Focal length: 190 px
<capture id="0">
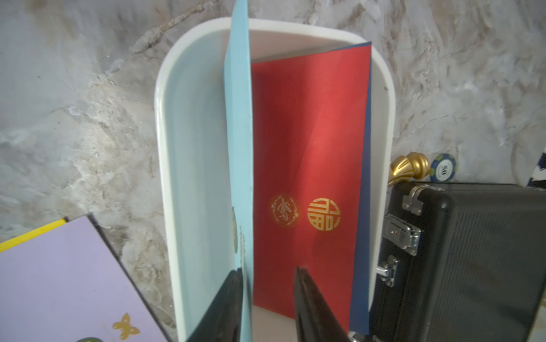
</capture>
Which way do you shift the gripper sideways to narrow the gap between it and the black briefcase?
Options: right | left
right
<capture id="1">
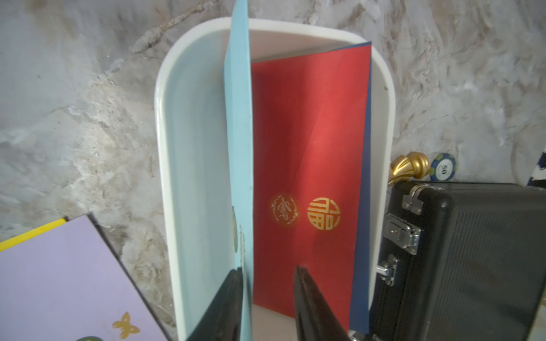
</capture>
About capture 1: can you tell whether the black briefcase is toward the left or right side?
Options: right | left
right
